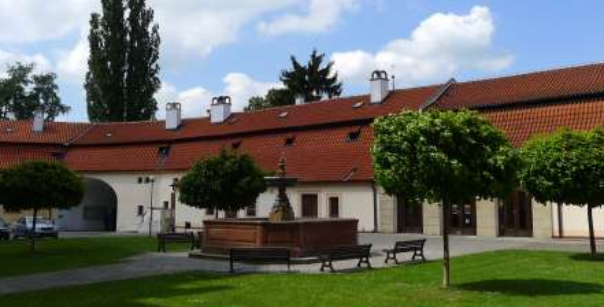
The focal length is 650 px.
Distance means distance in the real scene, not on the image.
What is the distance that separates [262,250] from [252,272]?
2.29 feet

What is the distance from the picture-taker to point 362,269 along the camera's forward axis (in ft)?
61.5

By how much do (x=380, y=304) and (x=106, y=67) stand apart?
47.5 metres

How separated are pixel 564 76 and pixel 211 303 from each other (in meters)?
27.2

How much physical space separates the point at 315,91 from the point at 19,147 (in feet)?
94.4

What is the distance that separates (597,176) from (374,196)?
17.5 meters

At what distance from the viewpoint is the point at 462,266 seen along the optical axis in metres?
18.6

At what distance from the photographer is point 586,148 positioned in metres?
19.9

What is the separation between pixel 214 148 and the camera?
1822 inches

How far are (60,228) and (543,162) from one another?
4060cm

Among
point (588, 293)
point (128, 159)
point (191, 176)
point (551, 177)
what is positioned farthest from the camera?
point (128, 159)

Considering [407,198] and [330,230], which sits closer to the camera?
[407,198]

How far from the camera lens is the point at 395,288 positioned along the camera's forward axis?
14.4 m

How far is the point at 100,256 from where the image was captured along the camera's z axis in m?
24.0

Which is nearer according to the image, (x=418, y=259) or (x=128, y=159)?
(x=418, y=259)

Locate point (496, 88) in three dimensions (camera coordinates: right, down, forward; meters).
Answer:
(11.08, -3.70, 36.43)

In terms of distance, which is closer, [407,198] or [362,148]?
[407,198]

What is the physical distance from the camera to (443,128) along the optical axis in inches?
545

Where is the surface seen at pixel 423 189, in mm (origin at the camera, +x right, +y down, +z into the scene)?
(2684, 798, 14180)

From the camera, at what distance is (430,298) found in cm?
1303

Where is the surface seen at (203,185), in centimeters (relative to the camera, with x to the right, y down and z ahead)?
(-418, 136, 2771)

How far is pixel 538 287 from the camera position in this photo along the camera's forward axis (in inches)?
563

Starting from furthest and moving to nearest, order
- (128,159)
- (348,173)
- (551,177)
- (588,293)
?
(128,159) > (348,173) > (551,177) > (588,293)
